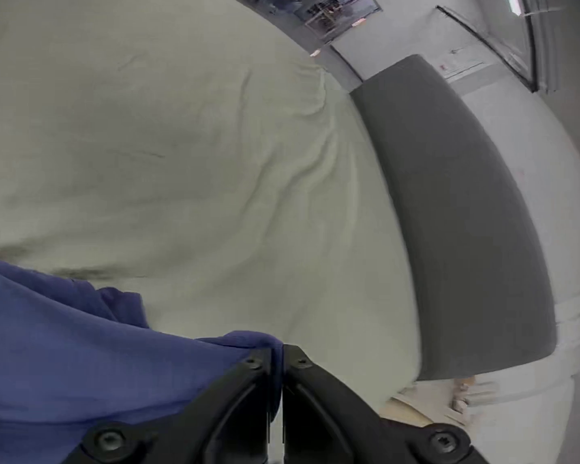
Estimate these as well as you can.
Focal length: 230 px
- distance camera point (x=138, y=291)
Measure in cm. Just the number.
= 18.1
- How far is point (x=241, y=67) located from point (x=135, y=232)? Measure in cm. Just the number.
= 47.0
- Could you estimate how far point (x=369, y=154) is from the camera? Measure in cm. Just the number.
= 97.2
- What depth would a depth sensor at the camera report for point (x=146, y=65)? Measure in cm. Just the number.
= 25.6
- How much further from the lens than point (x=241, y=67) is point (x=440, y=176)? Measure in cm. Just the number.
= 29.8
- For this image, determine the depth of point (x=234, y=186). Measure in cm. Just the number.
= 32.1
- In this picture, how far from the camera is point (x=135, y=232)? Measure in cm. Just the number.
= 19.8
